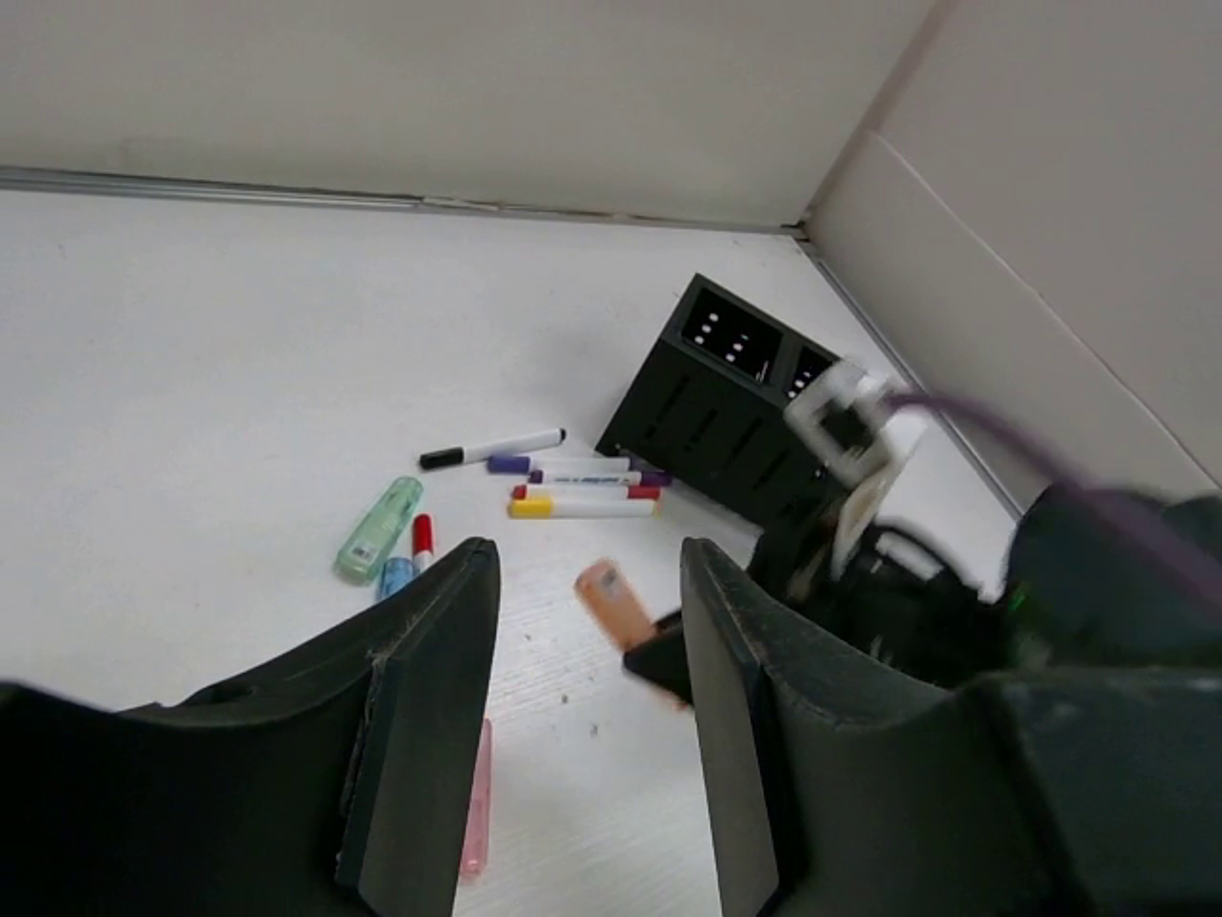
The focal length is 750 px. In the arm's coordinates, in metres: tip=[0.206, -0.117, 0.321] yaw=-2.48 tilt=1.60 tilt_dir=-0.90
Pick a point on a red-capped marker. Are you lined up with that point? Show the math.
Red-capped marker: at (422, 526)
Where the gripper would land if lowered straight down: (372, 884)
Offset right in the image ~ -0.011 m (as if seen from straight overhead; perspective puts the point's pixel right of the landing spot)
Offset up in the image ~ 0.217 m
Image right, in the arm's axes = (cos(yaw), sin(yaw)) = (cos(-2.48), sin(-2.48)) = (-0.789, -0.614)
Image up, in the arm's axes = (-sin(yaw), cos(yaw)) = (0.614, -0.789)
Move = offset right * image right + offset up * image up = -0.011 * (-0.789, -0.614) + 0.217 * (0.614, -0.789) = (0.142, -0.164) m
Goal = tip + move = (0.206, -0.117) + (0.142, -0.164) = (0.348, -0.281) m
Distance to move = sqrt(0.142**2 + (-0.164)**2) = 0.217 m
Lined up (within 0.02 m)? 0.217 >= 0.02, so no
